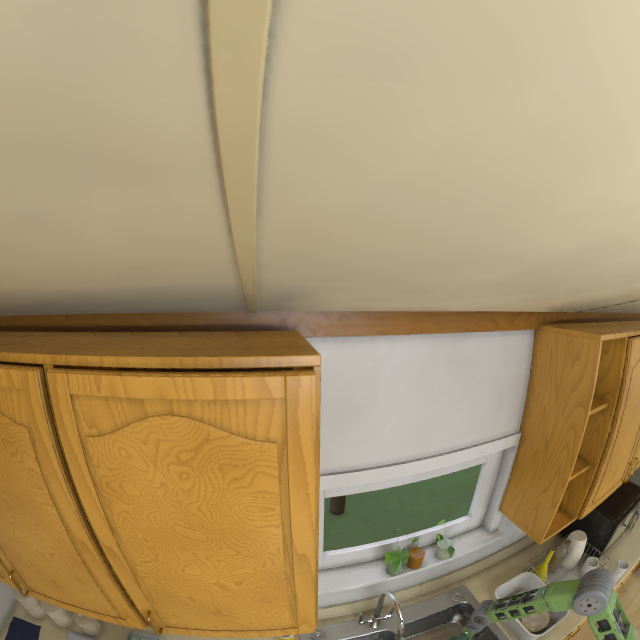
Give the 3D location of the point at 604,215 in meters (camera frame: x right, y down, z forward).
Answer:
(0.274, -0.101, 0.192)

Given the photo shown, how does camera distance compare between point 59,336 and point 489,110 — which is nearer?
point 489,110

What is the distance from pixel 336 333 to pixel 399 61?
67.7 cm

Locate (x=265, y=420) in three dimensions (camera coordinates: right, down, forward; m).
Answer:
(-0.082, 0.151, 0.440)

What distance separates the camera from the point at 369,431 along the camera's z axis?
0.819 meters

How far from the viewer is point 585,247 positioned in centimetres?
27.8

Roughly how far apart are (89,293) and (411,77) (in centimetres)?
55.3

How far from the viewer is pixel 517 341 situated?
0.907 m

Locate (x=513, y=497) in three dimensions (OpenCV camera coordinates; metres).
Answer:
(0.783, 0.719, 0.923)

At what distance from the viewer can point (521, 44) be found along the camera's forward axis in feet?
0.219

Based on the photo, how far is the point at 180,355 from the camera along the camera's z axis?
0.432 meters

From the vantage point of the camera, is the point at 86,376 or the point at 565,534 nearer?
the point at 86,376

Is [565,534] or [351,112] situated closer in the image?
[351,112]

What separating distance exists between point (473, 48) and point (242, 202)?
0.561 ft

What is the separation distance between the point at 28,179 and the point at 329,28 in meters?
0.201

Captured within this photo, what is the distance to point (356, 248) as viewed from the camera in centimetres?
31.8

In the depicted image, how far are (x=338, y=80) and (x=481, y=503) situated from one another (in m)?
1.471

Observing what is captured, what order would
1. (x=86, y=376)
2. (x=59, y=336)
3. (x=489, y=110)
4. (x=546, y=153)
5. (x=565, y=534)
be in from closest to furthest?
(x=489, y=110) → (x=546, y=153) → (x=86, y=376) → (x=59, y=336) → (x=565, y=534)

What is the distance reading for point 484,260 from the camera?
14.01 inches

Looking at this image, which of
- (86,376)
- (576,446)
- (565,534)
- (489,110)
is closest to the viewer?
(489,110)

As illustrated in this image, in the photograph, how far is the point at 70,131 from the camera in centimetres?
10.0

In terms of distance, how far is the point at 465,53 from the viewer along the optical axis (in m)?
0.080

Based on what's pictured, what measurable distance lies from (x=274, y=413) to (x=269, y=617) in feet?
1.917
